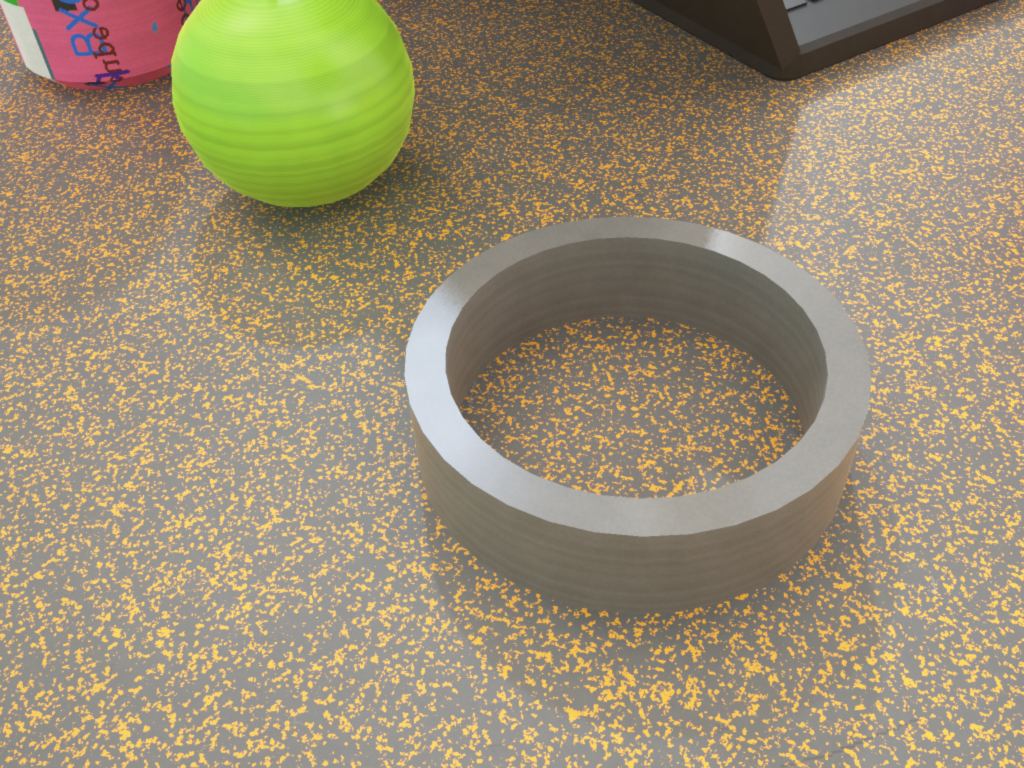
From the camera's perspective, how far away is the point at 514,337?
9.25 inches

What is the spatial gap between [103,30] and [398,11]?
107 mm

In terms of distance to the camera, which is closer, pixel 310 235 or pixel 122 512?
pixel 122 512

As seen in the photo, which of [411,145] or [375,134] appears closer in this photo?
[375,134]

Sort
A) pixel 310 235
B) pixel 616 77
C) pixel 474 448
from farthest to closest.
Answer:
pixel 616 77, pixel 310 235, pixel 474 448

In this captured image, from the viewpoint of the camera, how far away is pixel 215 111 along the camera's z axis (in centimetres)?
24.4

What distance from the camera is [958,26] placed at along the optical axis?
345 mm

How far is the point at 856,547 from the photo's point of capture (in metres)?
0.192

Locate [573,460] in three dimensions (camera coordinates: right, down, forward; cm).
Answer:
(1.3, 1.6, 21.0)

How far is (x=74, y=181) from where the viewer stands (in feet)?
0.971

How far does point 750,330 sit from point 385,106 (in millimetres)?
109

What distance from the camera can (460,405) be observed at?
22.3 centimetres

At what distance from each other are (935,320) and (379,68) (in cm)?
15.1

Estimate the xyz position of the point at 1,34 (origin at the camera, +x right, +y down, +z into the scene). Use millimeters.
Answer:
(-192, -131, 370)

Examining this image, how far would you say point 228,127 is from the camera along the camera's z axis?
24.4cm

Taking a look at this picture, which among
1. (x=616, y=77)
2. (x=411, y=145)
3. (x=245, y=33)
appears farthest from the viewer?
(x=616, y=77)

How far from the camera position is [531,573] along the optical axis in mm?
183

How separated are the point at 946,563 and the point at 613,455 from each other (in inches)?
2.68

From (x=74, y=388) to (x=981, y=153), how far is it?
10.06 inches

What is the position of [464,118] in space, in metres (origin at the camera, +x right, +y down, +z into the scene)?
(-0.015, -0.084, 0.313)

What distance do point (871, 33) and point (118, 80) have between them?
25.1cm

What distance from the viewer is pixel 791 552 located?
184mm

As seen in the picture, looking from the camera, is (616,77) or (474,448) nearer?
(474,448)
